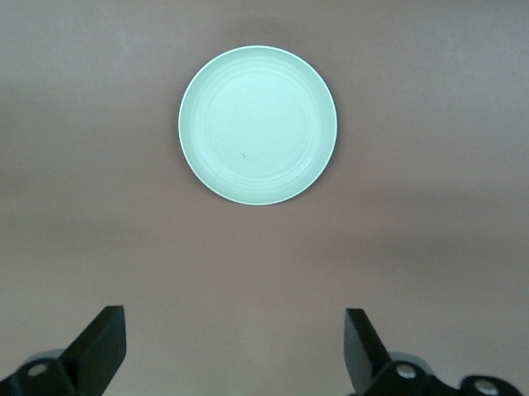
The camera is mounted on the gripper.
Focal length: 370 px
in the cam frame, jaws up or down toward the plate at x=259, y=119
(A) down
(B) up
B
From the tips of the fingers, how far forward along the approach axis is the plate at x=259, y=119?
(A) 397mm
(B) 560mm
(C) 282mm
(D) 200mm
A
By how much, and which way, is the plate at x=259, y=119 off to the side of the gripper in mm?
right 9mm
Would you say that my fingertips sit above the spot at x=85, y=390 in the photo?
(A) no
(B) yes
B
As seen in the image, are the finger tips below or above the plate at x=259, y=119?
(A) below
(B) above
A
